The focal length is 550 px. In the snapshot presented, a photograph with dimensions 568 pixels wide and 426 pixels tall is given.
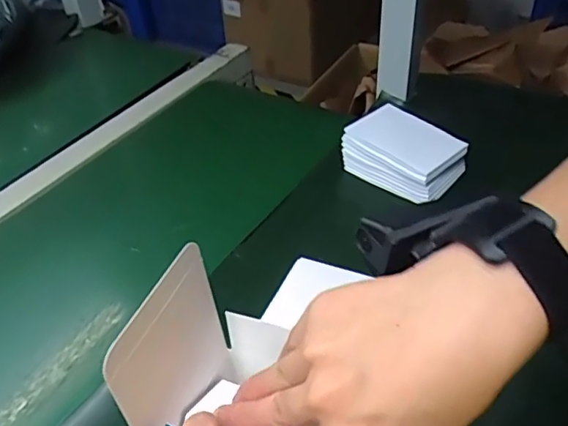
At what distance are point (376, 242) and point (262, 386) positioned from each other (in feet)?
0.301

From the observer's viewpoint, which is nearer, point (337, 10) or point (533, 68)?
point (533, 68)

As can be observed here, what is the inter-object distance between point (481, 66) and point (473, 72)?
0.019m

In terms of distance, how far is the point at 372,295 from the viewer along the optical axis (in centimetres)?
23.1

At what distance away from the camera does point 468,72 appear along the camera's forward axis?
1.083 metres

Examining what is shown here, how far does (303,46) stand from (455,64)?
924 mm

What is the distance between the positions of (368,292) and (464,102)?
0.517 meters

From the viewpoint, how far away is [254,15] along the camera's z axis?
5.971 ft

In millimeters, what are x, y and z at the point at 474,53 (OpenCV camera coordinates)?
(384, -321, 1109)

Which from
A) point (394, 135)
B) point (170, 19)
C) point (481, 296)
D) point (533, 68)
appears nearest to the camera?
point (481, 296)

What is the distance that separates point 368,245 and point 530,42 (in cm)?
107.7

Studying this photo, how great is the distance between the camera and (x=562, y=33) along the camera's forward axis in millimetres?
1160

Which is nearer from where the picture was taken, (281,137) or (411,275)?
(411,275)

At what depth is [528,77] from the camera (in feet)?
3.648

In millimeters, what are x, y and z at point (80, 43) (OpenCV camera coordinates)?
(-329, -273, 889)

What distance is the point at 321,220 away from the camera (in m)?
0.555

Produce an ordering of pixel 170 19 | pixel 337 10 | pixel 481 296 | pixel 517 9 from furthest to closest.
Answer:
pixel 517 9
pixel 170 19
pixel 337 10
pixel 481 296

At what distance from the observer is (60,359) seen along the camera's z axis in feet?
1.450

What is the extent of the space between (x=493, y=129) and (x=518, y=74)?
53.0 cm

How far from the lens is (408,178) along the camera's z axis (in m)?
0.540

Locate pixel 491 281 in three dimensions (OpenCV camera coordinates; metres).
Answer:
(0.078, 0.026, 0.207)

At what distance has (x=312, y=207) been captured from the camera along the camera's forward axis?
55.7 centimetres

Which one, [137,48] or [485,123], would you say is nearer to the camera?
[485,123]
